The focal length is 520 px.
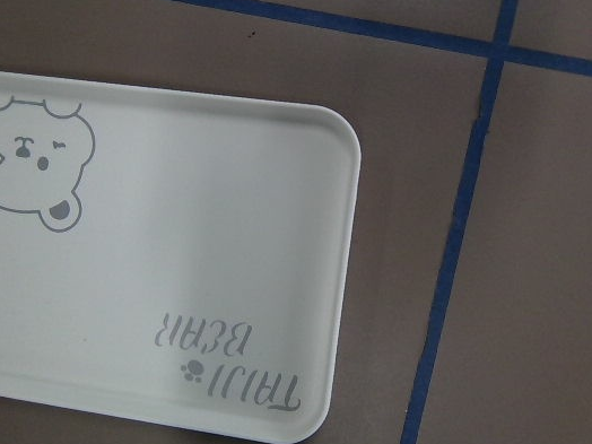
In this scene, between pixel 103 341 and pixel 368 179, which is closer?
pixel 368 179

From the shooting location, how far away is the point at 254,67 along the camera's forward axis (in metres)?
0.348

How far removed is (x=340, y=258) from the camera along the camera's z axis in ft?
1.133

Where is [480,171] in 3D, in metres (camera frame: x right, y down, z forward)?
(0.119, -0.033, 0.335)

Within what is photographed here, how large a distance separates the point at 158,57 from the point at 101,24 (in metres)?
0.047

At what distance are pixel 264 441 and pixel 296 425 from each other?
0.077 ft

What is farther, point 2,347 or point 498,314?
point 2,347

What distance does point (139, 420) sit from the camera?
36.8cm

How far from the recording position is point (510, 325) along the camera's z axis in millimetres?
337

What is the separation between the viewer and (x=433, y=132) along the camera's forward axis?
337 millimetres

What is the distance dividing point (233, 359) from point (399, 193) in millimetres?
159

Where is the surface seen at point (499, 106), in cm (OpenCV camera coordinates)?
(13.1, -7.4, 33.1)

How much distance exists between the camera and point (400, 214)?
1.120 ft

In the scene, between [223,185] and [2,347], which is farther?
[2,347]

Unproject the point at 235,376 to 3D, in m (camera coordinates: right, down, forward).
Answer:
(-0.041, 0.105, 0.358)

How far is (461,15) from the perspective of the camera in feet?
1.088

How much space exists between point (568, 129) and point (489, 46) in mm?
73

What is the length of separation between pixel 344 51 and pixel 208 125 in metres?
0.103

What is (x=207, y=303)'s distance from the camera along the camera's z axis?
35.9cm

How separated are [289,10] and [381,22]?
0.061 metres

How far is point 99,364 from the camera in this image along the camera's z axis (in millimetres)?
369
